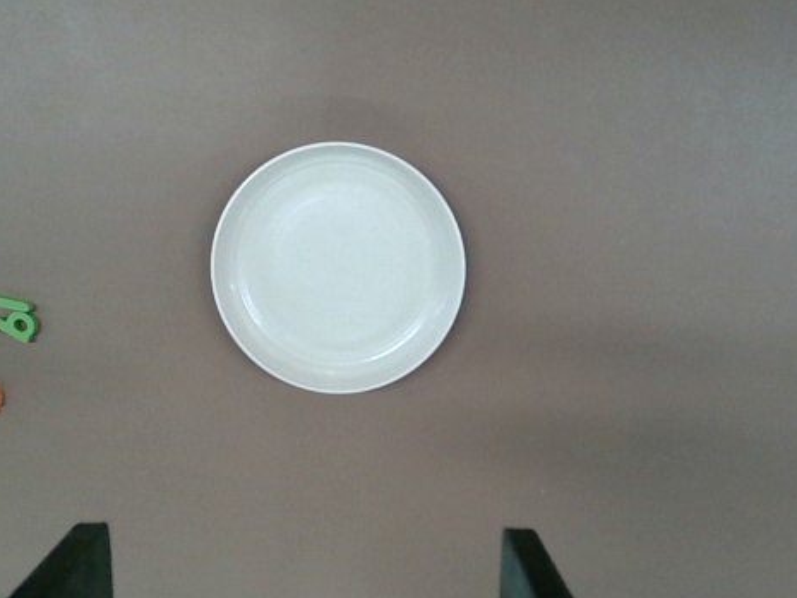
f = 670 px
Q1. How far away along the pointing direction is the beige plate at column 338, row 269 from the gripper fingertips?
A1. 15.0 inches.

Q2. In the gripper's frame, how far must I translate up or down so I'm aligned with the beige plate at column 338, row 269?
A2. Up 1.6 inches.

